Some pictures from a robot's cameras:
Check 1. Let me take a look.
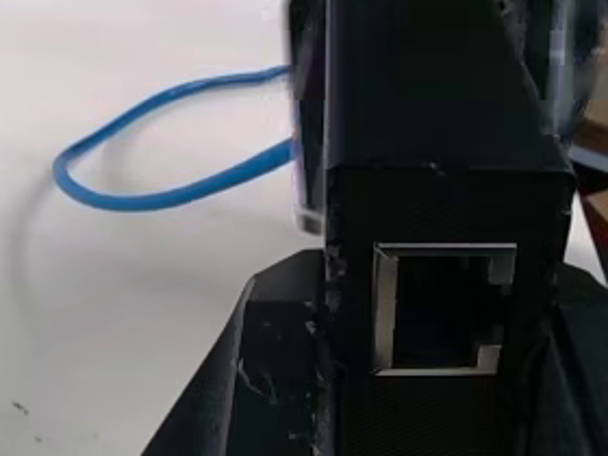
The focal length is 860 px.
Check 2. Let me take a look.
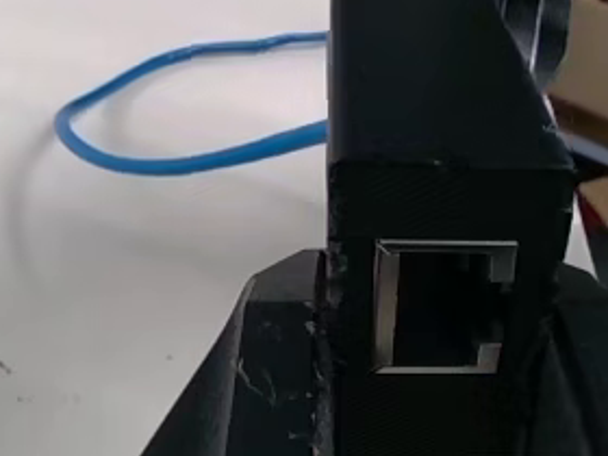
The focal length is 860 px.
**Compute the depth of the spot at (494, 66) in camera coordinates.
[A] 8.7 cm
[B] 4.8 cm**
A

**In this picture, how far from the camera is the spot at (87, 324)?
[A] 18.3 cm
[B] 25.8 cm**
B

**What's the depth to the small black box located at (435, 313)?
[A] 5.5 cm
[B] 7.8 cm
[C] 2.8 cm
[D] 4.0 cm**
B

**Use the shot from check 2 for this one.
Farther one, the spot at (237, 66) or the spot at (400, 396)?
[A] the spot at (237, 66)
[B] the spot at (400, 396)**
A

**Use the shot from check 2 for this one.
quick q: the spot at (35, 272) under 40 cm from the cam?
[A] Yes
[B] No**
A

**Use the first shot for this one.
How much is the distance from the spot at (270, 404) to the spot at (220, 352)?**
1.1 cm

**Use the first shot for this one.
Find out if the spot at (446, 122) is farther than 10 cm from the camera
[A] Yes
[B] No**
B

